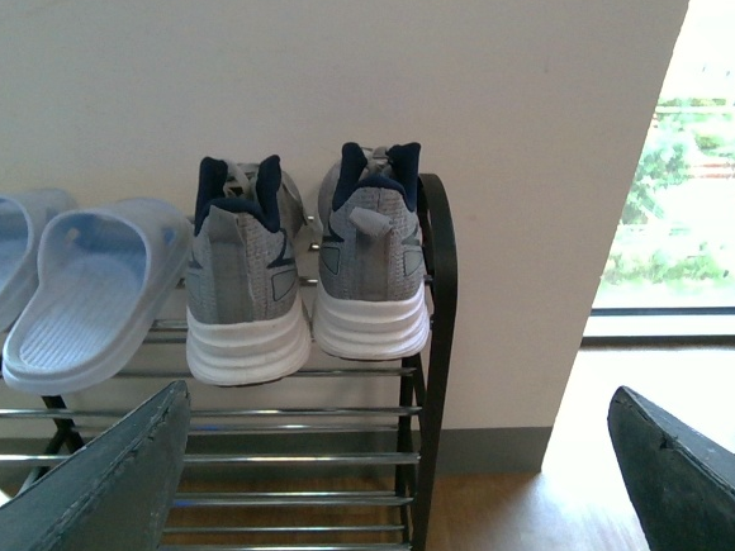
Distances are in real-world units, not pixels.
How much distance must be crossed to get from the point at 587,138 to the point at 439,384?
0.314 m

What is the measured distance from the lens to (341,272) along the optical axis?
0.319 metres

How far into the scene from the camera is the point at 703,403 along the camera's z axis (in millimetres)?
1054

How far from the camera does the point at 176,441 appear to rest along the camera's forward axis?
0.090 m

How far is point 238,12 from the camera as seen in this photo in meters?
0.446

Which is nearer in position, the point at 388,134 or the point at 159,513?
the point at 159,513

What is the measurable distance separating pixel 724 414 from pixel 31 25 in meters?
1.284

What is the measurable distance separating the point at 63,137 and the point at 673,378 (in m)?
1.224

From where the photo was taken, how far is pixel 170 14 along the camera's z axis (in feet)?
1.458

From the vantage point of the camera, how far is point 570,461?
0.921 meters

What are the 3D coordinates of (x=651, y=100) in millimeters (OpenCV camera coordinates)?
(282, -173, 504)

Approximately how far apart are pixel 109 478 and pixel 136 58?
48.8 centimetres

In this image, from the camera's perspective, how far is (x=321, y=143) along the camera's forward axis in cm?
51.2

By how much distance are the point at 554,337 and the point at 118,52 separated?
586 mm

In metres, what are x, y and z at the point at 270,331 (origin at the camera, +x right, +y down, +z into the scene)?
(-0.062, 0.036, 0.321)

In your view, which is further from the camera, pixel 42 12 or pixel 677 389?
pixel 677 389

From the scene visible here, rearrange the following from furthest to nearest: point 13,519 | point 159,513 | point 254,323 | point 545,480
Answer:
point 545,480
point 254,323
point 159,513
point 13,519

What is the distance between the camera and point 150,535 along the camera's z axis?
82 mm

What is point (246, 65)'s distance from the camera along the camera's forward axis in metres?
0.470

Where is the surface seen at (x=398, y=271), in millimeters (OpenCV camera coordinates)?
(19, -2, 308)

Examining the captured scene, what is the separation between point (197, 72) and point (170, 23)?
0.045 metres

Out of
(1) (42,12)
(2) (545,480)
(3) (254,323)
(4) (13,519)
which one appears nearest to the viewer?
(4) (13,519)

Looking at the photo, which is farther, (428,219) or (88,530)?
(428,219)
